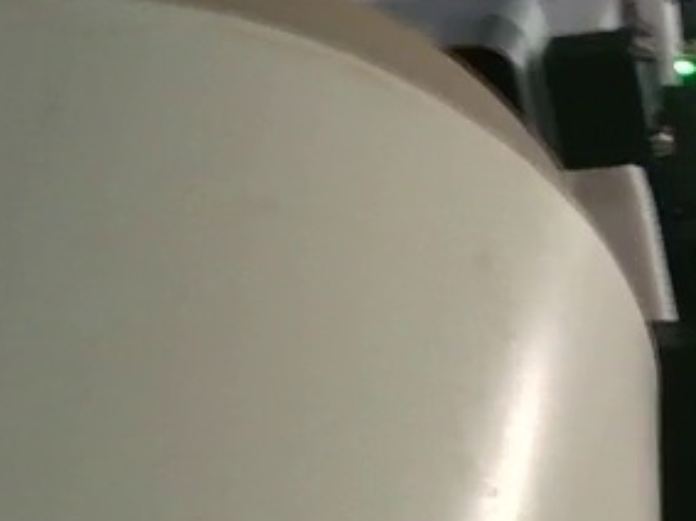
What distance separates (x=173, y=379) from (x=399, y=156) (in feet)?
0.083

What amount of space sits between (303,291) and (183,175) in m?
0.011

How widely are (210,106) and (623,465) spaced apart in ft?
0.141

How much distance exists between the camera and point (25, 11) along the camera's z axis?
0.083 m

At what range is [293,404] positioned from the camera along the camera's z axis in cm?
6.7

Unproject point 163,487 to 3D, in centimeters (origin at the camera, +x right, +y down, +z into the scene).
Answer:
(-1.0, 1.3, 6.3)

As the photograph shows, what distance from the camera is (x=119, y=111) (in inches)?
3.04

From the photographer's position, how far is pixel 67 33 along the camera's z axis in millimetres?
81

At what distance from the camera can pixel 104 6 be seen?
8.2cm

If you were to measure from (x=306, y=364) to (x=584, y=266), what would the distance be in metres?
0.032

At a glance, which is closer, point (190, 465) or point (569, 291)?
point (190, 465)

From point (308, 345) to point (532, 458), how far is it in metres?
0.019

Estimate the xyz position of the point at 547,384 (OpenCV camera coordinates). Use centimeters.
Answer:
(1.5, 0.9, 8.0)

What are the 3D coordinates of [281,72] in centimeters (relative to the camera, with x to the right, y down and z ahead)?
(-0.4, -1.3, 8.1)

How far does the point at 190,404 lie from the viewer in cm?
6.6

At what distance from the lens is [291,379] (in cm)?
6.8

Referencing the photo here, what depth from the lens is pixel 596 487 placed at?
0.080 m

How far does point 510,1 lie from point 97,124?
11.7 centimetres

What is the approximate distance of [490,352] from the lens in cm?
7.7
